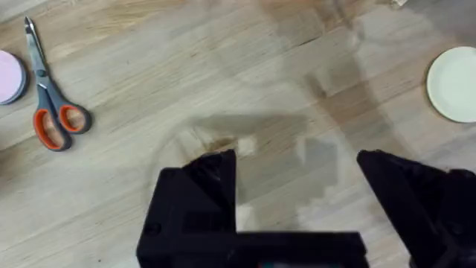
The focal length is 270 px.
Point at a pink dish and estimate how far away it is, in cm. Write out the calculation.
Position in the image: (11, 78)
Edge pixels: (14, 54), (14, 101)
Size in the image = 101 − 54 = 47 px
True size ≈ 6.9 cm
Distance = focal length × true size ÷ size in the image = 270 × 6.9 ÷ 47 = 39.6 cm
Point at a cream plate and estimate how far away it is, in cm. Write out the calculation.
Position in the image: (454, 84)
Edge pixels: (450, 48), (450, 120)
Size in the image = 120 − 48 = 72 px
True size ≈ 10.8 cm
Distance = focal length × true size ÷ size in the image = 270 × 10.8 ÷ 72 = 40.5 cm
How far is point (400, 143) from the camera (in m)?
0.41
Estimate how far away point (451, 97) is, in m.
0.41
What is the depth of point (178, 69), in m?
0.41
